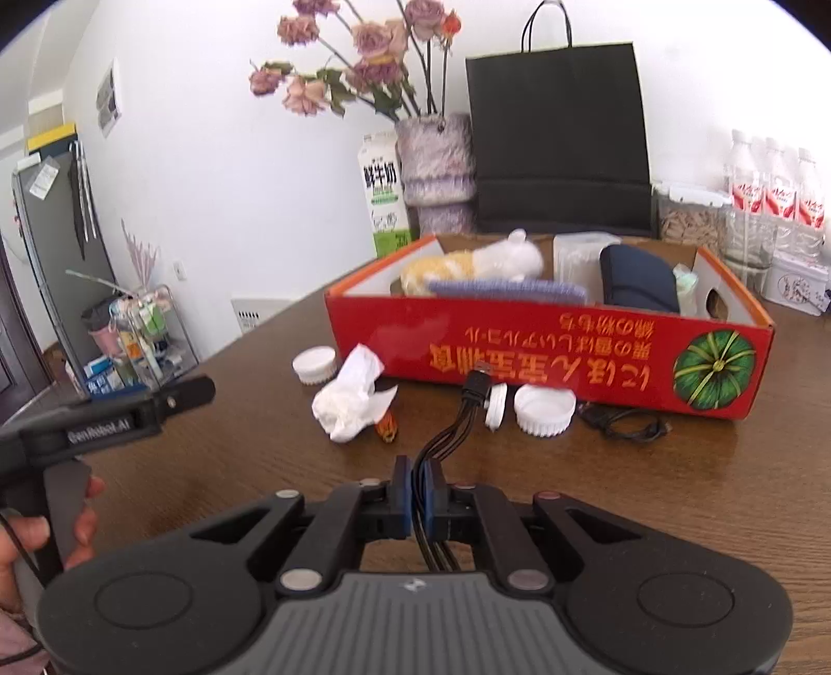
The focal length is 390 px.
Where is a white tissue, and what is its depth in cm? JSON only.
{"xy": [347, 404], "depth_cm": 25.9}
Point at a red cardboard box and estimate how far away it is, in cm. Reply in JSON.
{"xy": [610, 354], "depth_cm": 21.9}
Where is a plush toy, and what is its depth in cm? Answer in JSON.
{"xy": [512, 258], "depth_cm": 33.3}
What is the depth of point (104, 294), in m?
1.876
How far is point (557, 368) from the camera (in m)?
0.241
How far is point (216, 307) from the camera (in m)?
1.349
